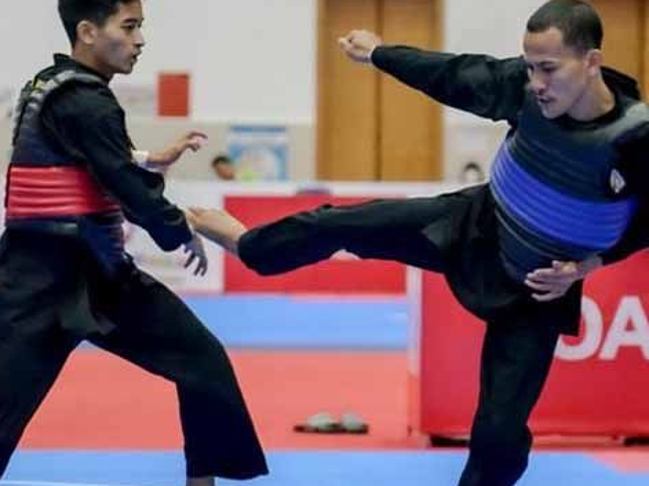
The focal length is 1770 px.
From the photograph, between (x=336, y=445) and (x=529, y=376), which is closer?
(x=529, y=376)

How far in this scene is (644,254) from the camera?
29.9 feet

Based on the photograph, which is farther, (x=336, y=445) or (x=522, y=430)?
(x=336, y=445)

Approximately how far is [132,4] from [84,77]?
322 mm

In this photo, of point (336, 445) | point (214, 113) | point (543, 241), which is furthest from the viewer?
point (214, 113)

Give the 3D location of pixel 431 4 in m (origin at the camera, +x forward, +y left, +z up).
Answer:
(25.92, -1.57, 3.49)

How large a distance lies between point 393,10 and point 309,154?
2482 millimetres

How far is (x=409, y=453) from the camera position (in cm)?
883

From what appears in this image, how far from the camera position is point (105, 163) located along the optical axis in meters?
5.71

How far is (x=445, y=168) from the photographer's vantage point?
25.7 meters

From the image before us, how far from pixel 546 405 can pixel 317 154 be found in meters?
16.9

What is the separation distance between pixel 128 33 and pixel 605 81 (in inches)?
62.8

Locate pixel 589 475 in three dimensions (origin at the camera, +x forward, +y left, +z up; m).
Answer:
(8.09, -1.21, -1.06)

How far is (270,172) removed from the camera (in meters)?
25.5

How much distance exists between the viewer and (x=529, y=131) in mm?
5628

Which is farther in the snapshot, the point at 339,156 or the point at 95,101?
the point at 339,156

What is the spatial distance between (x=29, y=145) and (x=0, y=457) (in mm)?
1045

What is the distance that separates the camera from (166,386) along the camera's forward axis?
12.0m

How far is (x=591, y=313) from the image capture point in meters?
9.14

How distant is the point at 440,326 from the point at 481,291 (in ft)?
11.0

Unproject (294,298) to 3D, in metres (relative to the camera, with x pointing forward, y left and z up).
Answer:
(19.42, 0.33, -0.60)

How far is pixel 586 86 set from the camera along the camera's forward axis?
5469mm

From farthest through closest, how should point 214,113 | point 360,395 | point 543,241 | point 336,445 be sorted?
1. point 214,113
2. point 360,395
3. point 336,445
4. point 543,241
